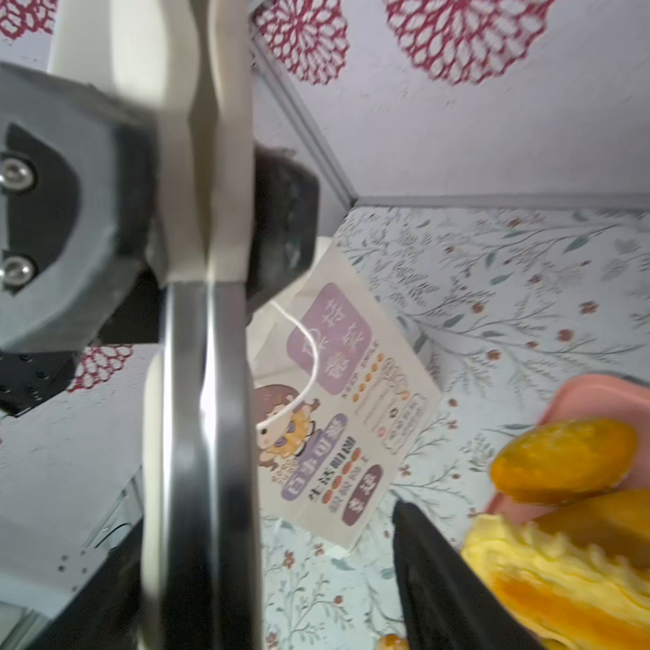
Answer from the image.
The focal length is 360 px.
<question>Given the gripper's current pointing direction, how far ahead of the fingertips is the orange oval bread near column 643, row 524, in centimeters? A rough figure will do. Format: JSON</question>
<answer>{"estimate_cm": 10}</answer>
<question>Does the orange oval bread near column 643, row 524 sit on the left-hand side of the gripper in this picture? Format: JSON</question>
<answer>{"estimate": false}</answer>
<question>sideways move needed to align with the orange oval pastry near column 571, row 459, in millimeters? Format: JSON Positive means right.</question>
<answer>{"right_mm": 241}</answer>
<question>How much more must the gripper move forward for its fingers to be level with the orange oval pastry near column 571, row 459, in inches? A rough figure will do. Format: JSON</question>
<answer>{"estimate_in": 6}</answer>
